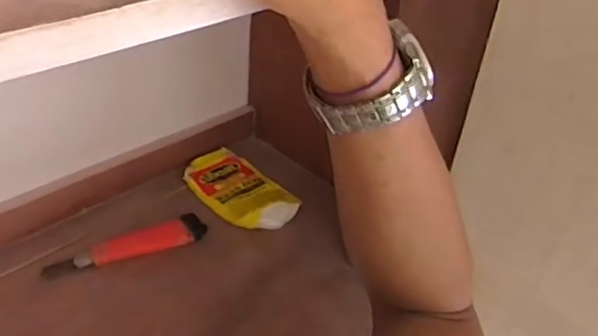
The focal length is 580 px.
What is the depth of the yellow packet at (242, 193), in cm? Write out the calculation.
Edges: (194, 159), (283, 225)
True span across the line of sight ≈ 14.7 cm
Span in pixels = sqrt((283 - 194)^2 + (225 - 159)^2) = 111 px
Depth = focal length * true span / span in pixels = 580 * 14.7 / 111 = 76.8 cm
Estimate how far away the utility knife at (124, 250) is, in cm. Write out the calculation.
Edges: (42, 277), (204, 222)
True span across the line of sight ≈ 19.3 cm
Span in pixels = sqrt((204 - 42)^2 + (277 - 222)^2) = 171 px
Depth = focal length * true span / span in pixels = 580 * 19.3 / 171 = 65.5 cm
